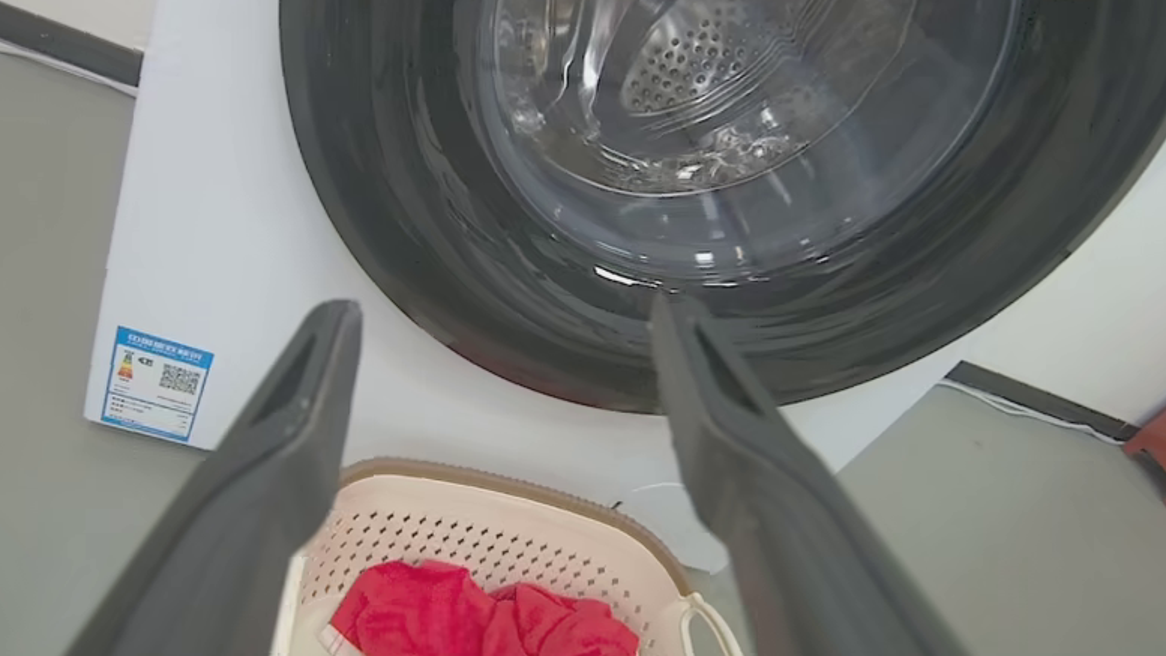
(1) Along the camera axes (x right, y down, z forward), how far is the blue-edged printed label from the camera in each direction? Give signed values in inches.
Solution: [-11.7, 3.4, 24.3]
